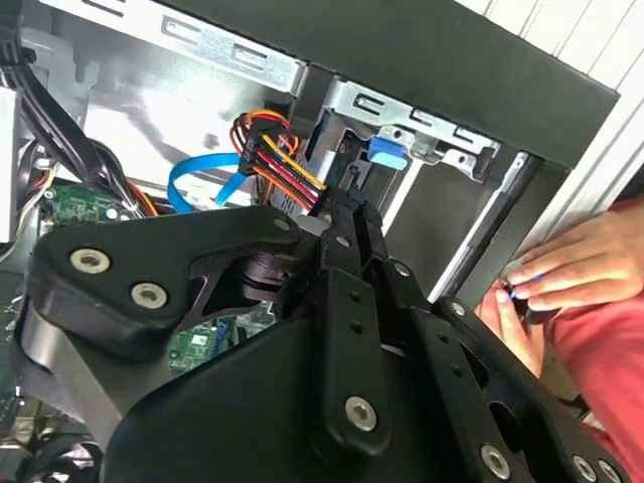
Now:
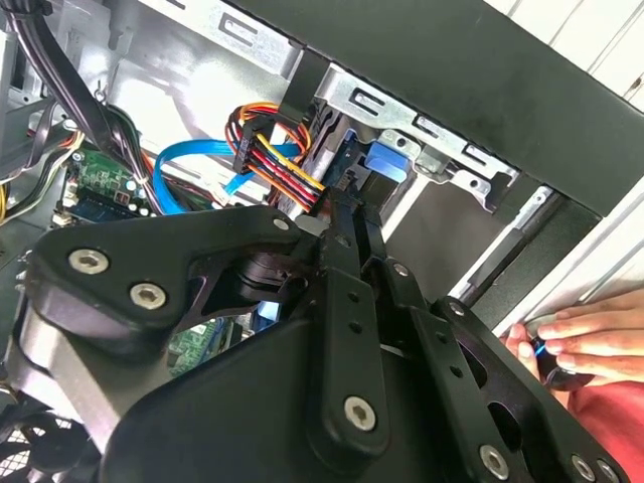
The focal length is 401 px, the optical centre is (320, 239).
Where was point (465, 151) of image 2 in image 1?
[455, 133]
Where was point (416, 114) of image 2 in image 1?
[411, 108]
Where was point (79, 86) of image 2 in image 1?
[69, 123]
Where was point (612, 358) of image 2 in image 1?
[572, 290]
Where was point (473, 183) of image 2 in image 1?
[461, 159]
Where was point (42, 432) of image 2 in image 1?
[66, 476]
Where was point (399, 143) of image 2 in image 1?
[396, 135]
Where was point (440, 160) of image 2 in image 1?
[428, 143]
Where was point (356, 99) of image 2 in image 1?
[359, 103]
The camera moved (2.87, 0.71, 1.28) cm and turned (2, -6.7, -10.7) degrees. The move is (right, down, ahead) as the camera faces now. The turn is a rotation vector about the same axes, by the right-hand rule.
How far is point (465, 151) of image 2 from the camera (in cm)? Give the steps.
Match in image 1: (455, 133)
Lens distortion: small
Corrected for the turn = (455, 133) rotated by (-2, 6.7, 10.7) degrees = (525, 175)
Disparity in x = 525 - 465 = 60 px
Pixels from centre = 525 - 320 = 205 px
Depth = (focal length * move right - pixels from centre * move ahead) / disparity = (401 * 2.87 - 205 * 1.28) / 60 = (1150.87 - 262.4) / 60 = 888.47 / 60 = 14.8 cm
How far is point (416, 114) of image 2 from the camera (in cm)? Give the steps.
Match in image 1: (411, 108)
Lens distortion: small
Corrected for the turn = (411, 108) rotated by (-2, 6.7, 10.7) degrees = (483, 143)
Disparity in x = 483 - 416 = 67 px
Pixels from centre = 483 - 320 = 163 px
Depth = (focal length * move right - pixels from centre * move ahead) / disparity = (401 * 2.87 - 163 * 1.28) / 67 = (1150.87 - 208.64) / 67 = 942.23 / 67 = 14.1 cm
